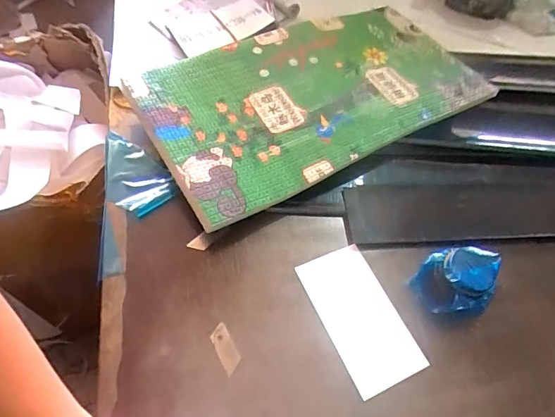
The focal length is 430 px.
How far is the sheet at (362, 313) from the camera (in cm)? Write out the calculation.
Edges: (327, 253), (395, 384)
Physical size ≈ 16.1 cm
Apparent size = √((395 - 327)² + (384 - 253)²) = 148 px
Distance = focal length · physical size / apparent size = 430 · 16.1 / 148 = 46.8 cm
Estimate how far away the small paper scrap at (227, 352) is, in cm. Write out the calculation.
Edges: (214, 328), (235, 369)
Physical size ≈ 4.6 cm
Apparent size = √((235 - 214)² + (369 - 328)²) = 46 px
Distance = focal length · physical size / apparent size = 430 · 4.6 / 46 = 43.0 cm
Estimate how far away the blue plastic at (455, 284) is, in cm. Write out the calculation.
Edges: (409, 280), (497, 280)
Physical size ≈ 9.5 cm
Apparent size = 497 - 409 = 88 px
Distance = focal length · physical size / apparent size = 430 · 9.5 / 88 = 46.4 cm
